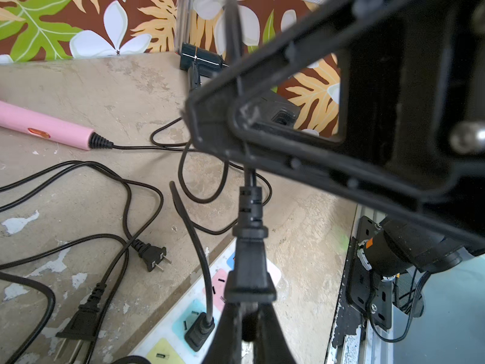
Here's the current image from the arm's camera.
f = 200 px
how far to strafe and how far to raise or lower to aim at the white power strip near (181, 315)
Answer in inches. Left by 2.7 inches and down by 4.8 inches.
How much reach is still needed along the approach axis to get level with the white power strip near (181, 315) (inches)? 2.5 inches.
